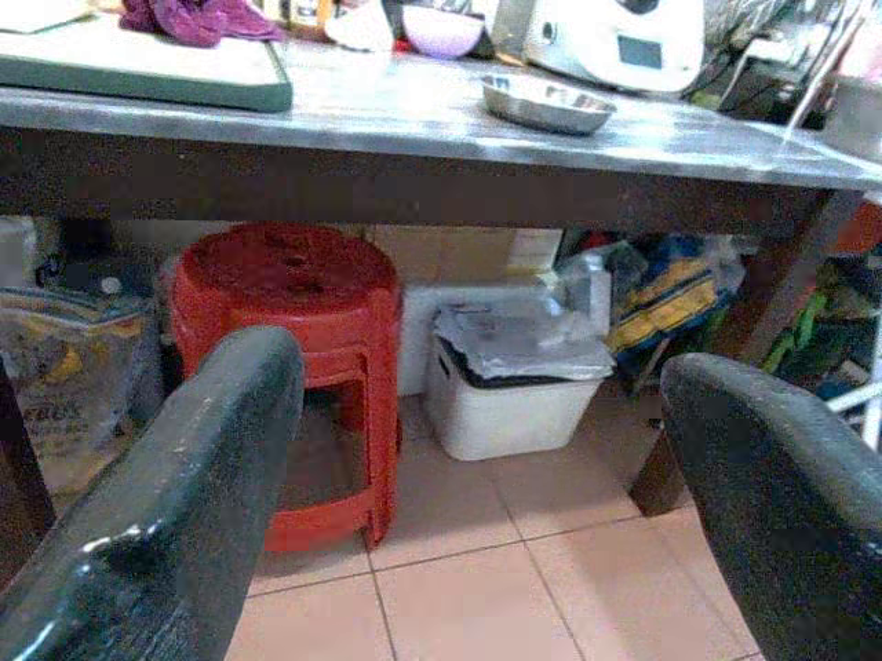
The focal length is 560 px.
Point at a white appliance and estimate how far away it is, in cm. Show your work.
Position in the image: (629, 44)
Opposite edges: (525, 46), (703, 46)
Apparent span = 703 - 525 = 178 px
Real span ~ 31.8 cm
Depth = focal length * real span / apparent span = 560 * 31.8 / 178 = 100.0 cm
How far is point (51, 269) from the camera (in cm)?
95.4
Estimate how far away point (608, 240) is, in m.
1.371
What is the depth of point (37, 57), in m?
0.393
